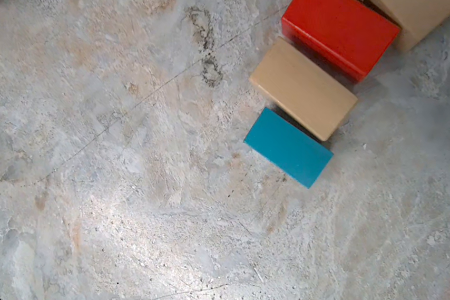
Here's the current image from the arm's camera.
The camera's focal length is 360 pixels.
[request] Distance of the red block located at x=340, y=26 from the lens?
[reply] Around 20.7 centimeters.
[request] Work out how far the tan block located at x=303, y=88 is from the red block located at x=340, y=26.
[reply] Around 3.8 centimeters.
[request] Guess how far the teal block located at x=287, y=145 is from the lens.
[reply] Around 22.4 centimeters.
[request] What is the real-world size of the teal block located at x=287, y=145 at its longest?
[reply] Around 5.0 centimeters.
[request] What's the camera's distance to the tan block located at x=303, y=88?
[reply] Around 21.3 centimeters.
